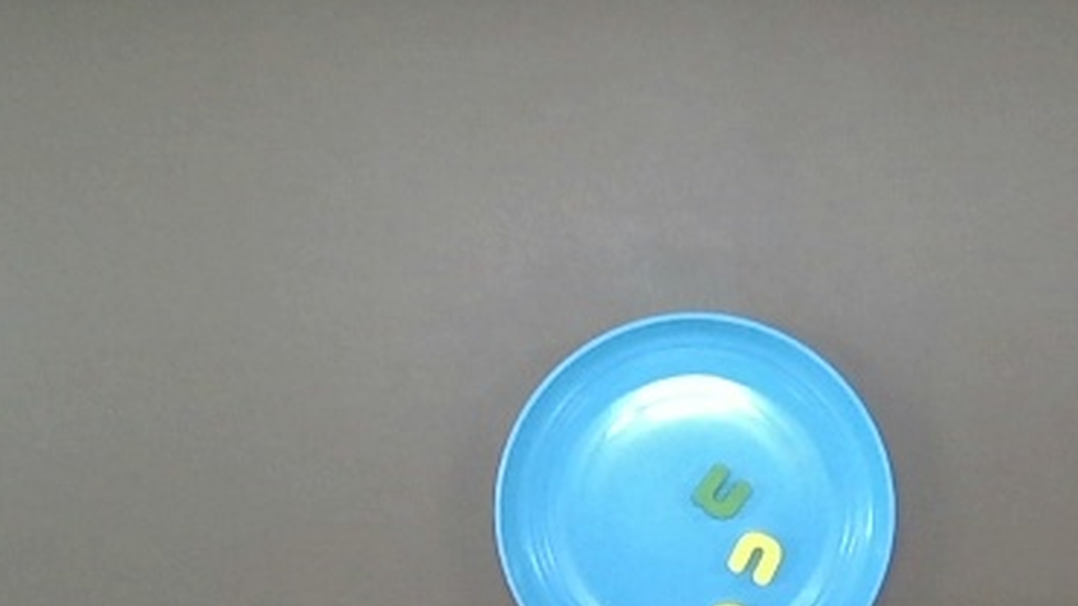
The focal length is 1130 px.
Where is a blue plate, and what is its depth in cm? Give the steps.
Pixel: (694, 476)
Edges: (496, 511), (893, 511)
Apparent size = 893 − 496 = 397 px
Actual size ≈ 19.7 cm
Depth = focal length × actual size ÷ apparent size = 1130 × 19.7 ÷ 397 = 56.1 cm
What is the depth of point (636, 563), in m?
0.577
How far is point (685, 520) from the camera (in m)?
0.576
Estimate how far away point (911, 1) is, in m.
0.576
